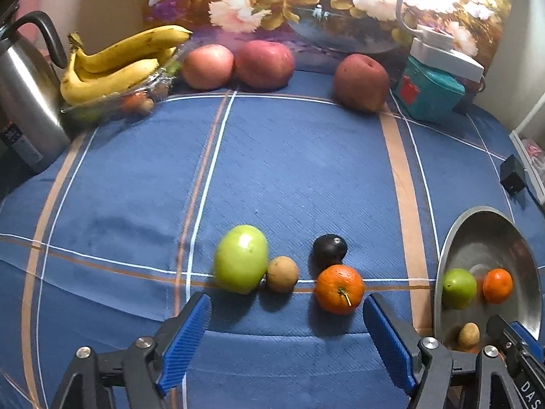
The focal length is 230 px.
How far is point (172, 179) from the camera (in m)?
0.210
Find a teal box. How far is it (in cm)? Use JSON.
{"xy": [428, 91], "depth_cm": 23.3}
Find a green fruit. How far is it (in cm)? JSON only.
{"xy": [241, 253], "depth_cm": 15.4}
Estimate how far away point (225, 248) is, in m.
0.156
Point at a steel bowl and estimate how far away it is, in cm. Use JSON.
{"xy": [483, 241], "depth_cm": 21.0}
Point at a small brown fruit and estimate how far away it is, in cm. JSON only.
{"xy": [283, 272], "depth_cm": 16.5}
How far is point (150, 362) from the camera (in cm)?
6.1
